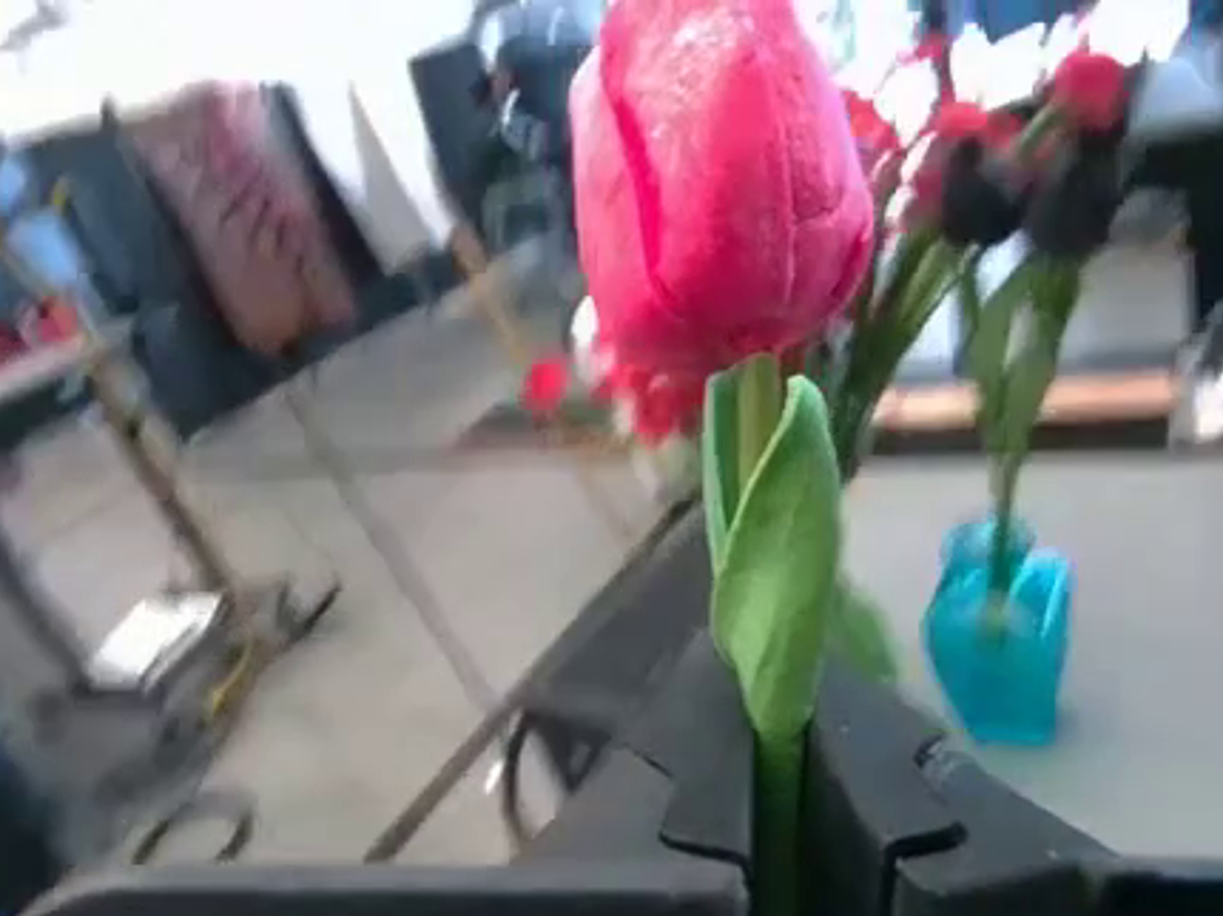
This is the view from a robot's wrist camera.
[request] If two balls were rolled at equal speed straight from the camera, one to the red tulip at (x=721, y=194) and one to the dark bud at (x=982, y=189), which object would be hit later, the dark bud at (x=982, y=189) or the red tulip at (x=721, y=194)?
[1] the dark bud
[2] the red tulip
[reply] 1
[request] If the photo were cut vertically halfway between the dark bud at (x=982, y=189) and the red tulip at (x=721, y=194), would the dark bud at (x=982, y=189) be on the left or right piece?
[1] right
[2] left
[reply] 1
[request] Which way, right or left in the image, would the red tulip at (x=721, y=194) be shoved if the dark bud at (x=982, y=189) were pushed straight into it?
[1] left
[2] right
[reply] 1
[request] If the red tulip at (x=721, y=194) and the dark bud at (x=982, y=189) swapped places, would the red tulip at (x=721, y=194) end up farther from the camera than it is now?
[1] yes
[2] no
[reply] 1
